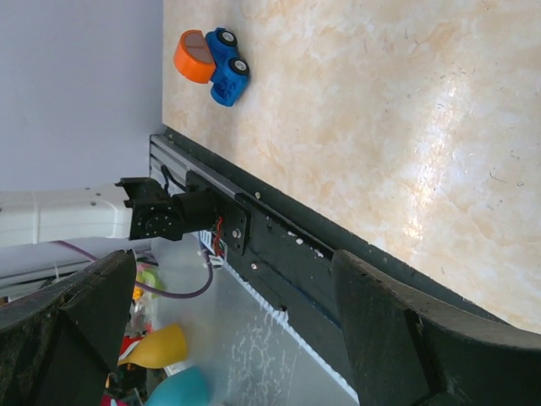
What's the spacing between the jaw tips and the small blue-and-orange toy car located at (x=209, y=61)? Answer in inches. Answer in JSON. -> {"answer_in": 14.5}
